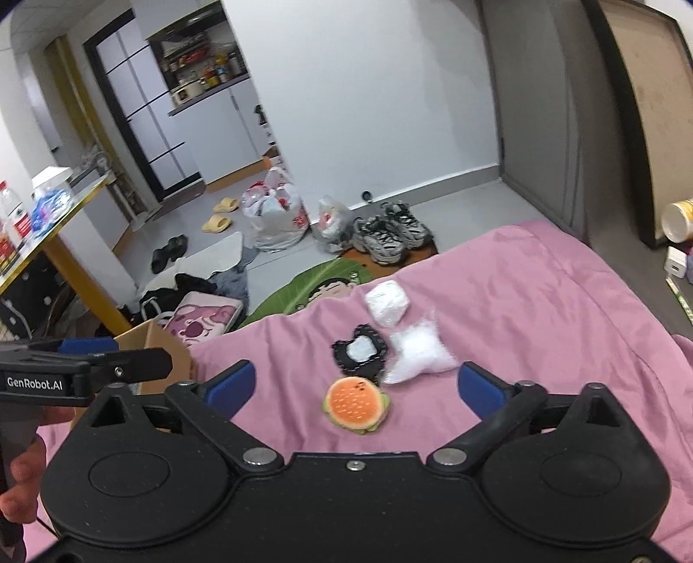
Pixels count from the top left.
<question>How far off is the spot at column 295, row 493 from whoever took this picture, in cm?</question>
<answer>4.6</answer>
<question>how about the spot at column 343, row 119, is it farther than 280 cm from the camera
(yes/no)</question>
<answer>no</answer>
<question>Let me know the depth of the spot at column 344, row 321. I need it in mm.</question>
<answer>387</answer>
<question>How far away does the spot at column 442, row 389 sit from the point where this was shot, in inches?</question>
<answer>11.5</answer>
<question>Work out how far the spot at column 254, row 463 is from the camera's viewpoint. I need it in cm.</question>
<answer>5.4</answer>
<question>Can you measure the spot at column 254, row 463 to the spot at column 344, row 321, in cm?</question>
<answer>33.4</answer>
